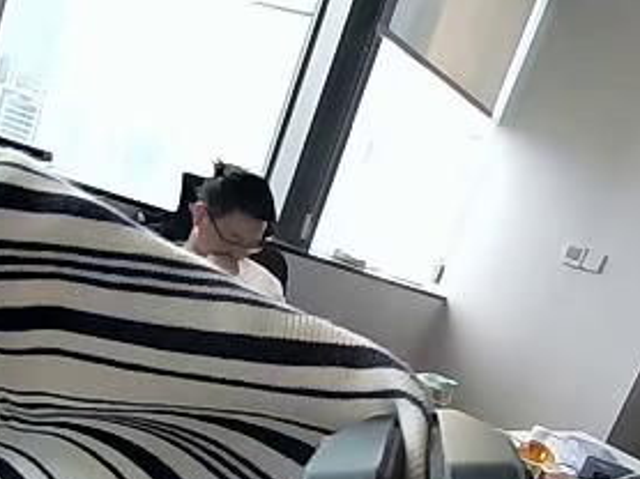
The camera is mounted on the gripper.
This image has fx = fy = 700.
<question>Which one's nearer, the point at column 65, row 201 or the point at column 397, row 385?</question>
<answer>The point at column 397, row 385.</answer>
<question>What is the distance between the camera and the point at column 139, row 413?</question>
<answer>About 12.3 cm.</answer>
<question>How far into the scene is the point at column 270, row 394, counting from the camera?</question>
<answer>About 11.2 cm.</answer>
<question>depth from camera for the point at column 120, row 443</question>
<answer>About 12.5 cm.</answer>
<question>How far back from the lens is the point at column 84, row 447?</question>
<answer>About 13.0 cm.</answer>
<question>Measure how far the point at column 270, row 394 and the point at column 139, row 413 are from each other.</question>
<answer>About 2.6 cm.</answer>
